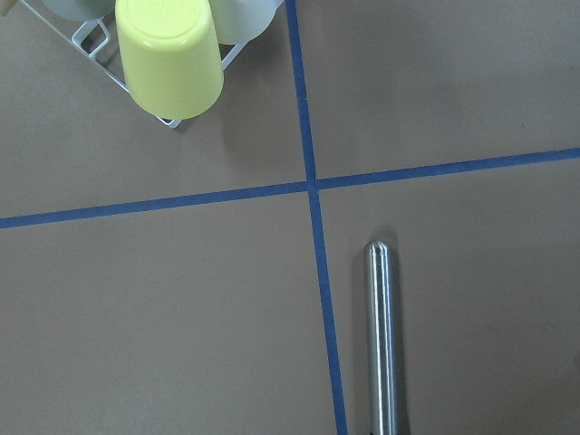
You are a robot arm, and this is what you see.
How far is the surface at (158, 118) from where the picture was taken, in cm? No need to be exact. 41 cm
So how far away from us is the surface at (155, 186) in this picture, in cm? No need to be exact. 41 cm
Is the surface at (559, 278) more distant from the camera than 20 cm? Yes
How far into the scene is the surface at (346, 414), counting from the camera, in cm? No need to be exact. 40 cm
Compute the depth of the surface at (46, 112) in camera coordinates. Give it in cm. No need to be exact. 42 cm
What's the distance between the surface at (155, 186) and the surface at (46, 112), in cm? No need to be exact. 13 cm
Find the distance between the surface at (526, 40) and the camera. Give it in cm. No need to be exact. 40 cm
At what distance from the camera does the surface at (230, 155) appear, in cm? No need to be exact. 41 cm
